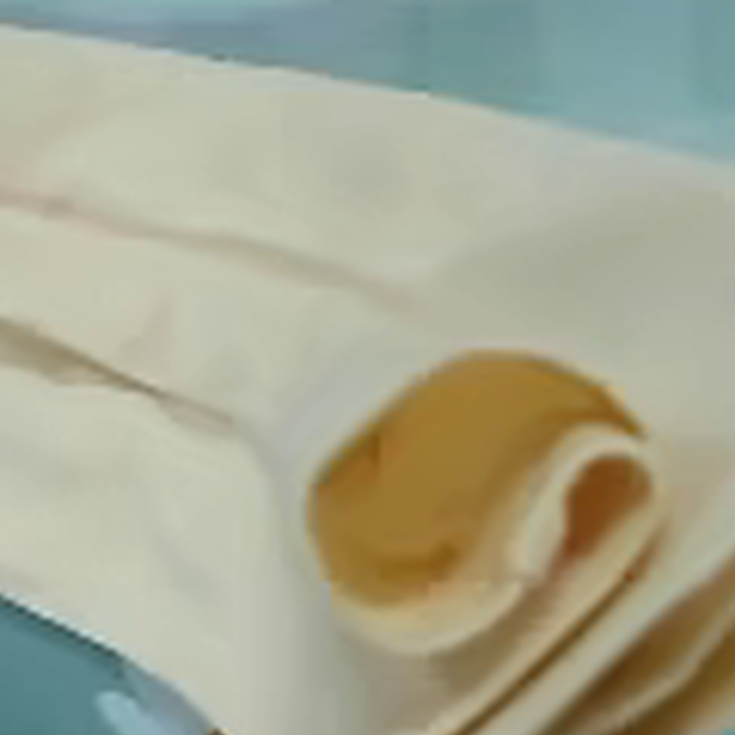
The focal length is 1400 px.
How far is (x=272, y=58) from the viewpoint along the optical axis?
16.31 inches

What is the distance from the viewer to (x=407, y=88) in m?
0.390

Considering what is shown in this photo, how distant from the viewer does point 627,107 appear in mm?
358

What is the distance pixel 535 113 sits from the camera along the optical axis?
37.2 cm

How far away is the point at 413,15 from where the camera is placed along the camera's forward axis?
1.274ft

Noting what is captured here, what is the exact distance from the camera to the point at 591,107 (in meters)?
0.365

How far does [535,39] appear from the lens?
0.371m

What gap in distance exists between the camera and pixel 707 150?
350mm

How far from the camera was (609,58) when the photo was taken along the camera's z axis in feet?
1.183
